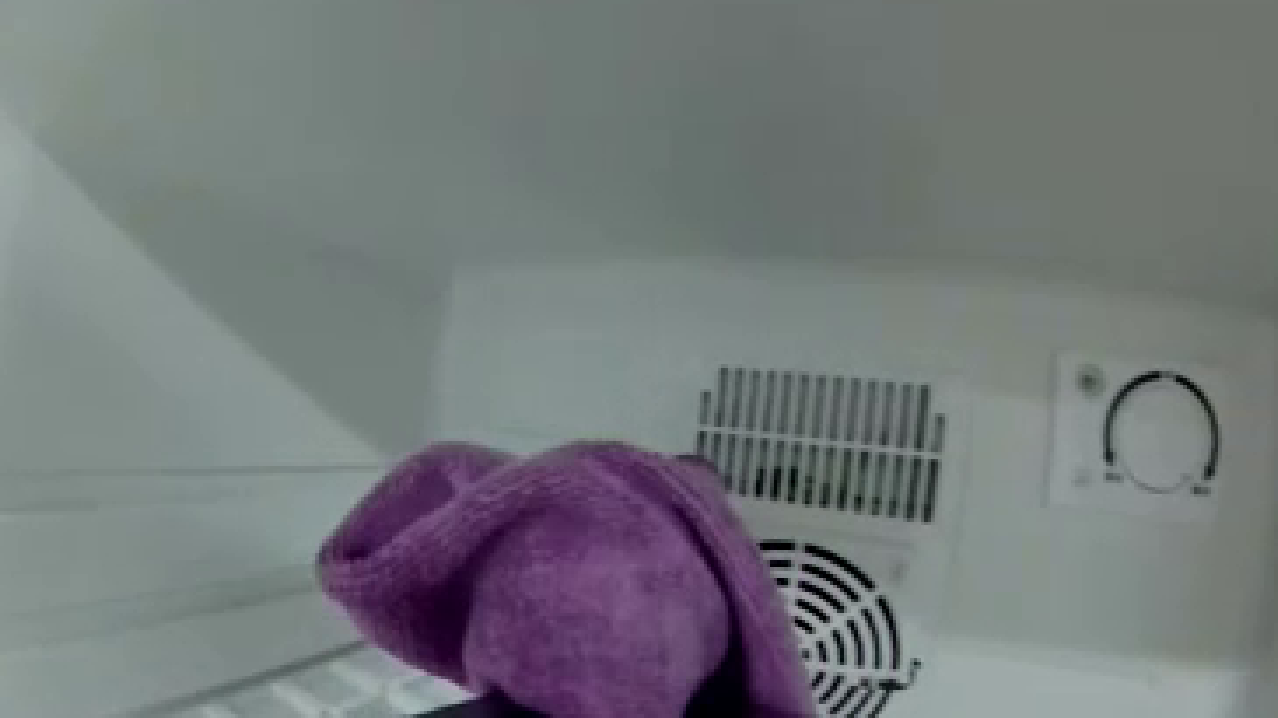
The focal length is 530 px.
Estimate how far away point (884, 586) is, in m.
0.162
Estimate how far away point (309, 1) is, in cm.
6.7
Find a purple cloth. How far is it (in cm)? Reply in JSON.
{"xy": [589, 586], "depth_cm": 8.7}
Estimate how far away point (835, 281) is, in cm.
16.6
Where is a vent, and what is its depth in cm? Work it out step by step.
Location: (786, 436)
Endpoints: (699, 433), (940, 455)
Span in the image = sqrt((940 - 699)**2 + (455 - 433)**2) = 242 px
Physical span ~ 8.4 cm
Depth = focal length * physical span / span in the image = 530 * 8.4 / 242 = 18.4 cm
